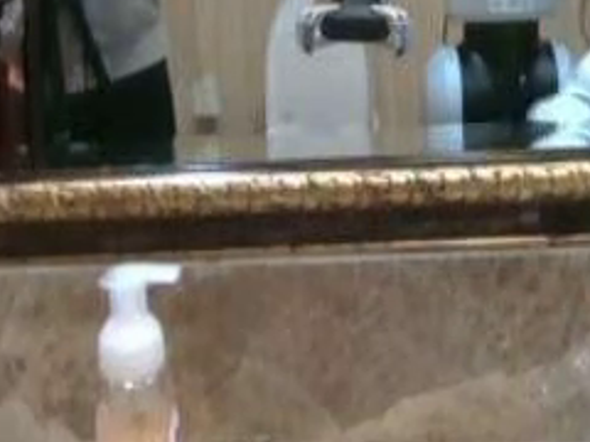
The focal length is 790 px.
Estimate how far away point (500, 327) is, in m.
0.570
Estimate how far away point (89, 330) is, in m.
0.583
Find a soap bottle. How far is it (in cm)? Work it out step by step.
Pixel: (138, 413)
Edges: (99, 403), (175, 400)
Apparent size = √((175 − 99)² + (403 − 400)²) = 76 px
Physical size ≈ 4.6 cm
Distance from the camera = focal length × physical size / apparent size = 790 × 4.6 / 76 = 47.8 cm
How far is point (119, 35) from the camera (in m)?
1.481
